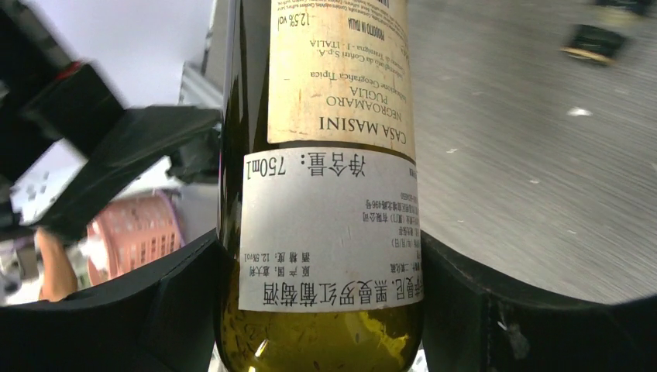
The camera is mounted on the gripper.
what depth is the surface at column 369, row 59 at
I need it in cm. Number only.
10.6
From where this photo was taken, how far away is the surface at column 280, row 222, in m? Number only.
0.094
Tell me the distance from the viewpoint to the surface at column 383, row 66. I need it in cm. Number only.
10.9
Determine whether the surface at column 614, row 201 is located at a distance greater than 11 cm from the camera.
Yes
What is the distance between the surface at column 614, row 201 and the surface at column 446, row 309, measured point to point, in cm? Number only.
24.5
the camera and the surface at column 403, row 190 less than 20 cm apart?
Yes
